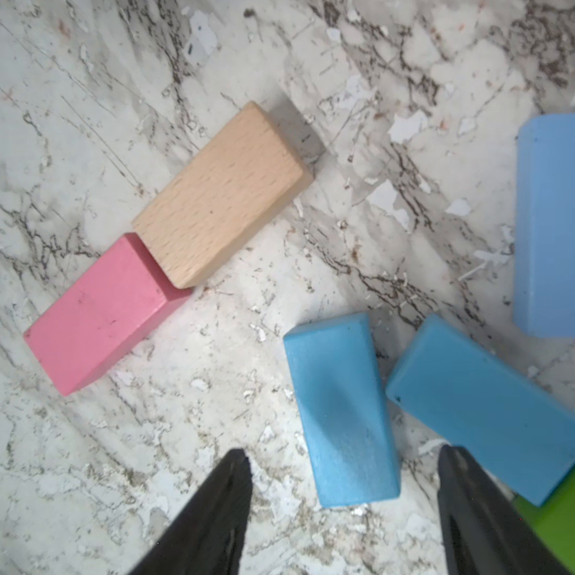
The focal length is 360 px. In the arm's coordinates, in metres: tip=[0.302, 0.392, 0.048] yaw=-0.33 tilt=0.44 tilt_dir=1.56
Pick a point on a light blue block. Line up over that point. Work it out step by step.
Light blue block: at (332, 355)
Where the gripper would land: (349, 426)
Error right in the image ≈ -0.006 m
Error up in the image ≈ 0.022 m
Image right, in the arm's axes = (cos(yaw), sin(yaw)) = (cos(-0.33), sin(-0.33)) = (0.946, -0.324)
Image up, in the arm's axes = (-sin(yaw), cos(yaw)) = (0.324, 0.946)
Move = error right * image right + error up * image up = -0.006 * (0.946, -0.324) + 0.022 * (0.324, 0.946) = (0.001, 0.023) m
New position = tip + move = (0.302, 0.392) + (0.001, 0.023) = (0.303, 0.415) m
Length of the move = sqrt(0.001^2 + 0.023^2) = 0.023 m
Already lined up (within 0.02 m)? 0.023 >= 0.02, so no
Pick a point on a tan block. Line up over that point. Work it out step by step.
Tan block: at (247, 174)
Where the gripper would land: (349, 426)
Error right in the image ≈ -0.034 m
Error up in the image ≈ 0.078 m
Image right, in the arm's axes = (cos(yaw), sin(yaw)) = (cos(-0.33), sin(-0.33)) = (0.946, -0.324)
Image up, in the arm's axes = (-sin(yaw), cos(yaw)) = (0.324, 0.946)
Move = error right * image right + error up * image up = -0.034 * (0.946, -0.324) + 0.078 * (0.324, 0.946) = (-0.007, 0.085) m
New position = tip + move = (0.302, 0.392) + (-0.007, 0.085) = (0.295, 0.477) m
Length of the move = sqrt((-0.007)^2 + 0.085^2) = 0.085 m
Already lined up (within 0.02 m)? 0.085 >= 0.02, so no
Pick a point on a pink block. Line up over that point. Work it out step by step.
Pink block: at (119, 300)
Where the gripper would land: (349, 426)
Error right in the image ≈ -0.084 m
Error up in the image ≈ 0.037 m
Image right, in the arm's axes = (cos(yaw), sin(yaw)) = (cos(-0.33), sin(-0.33)) = (0.946, -0.324)
Image up, in the arm's axes = (-sin(yaw), cos(yaw)) = (0.324, 0.946)
Move = error right * image right + error up * image up = -0.084 * (0.946, -0.324) + 0.037 * (0.324, 0.946) = (-0.067, 0.062) m
New position = tip + move = (0.302, 0.392) + (-0.067, 0.062) = (0.235, 0.454) m
Length of the move = sqrt((-0.067)^2 + 0.062^2) = 0.091 m
Already lined up (within 0.02 m)? 0.091 >= 0.02, so no
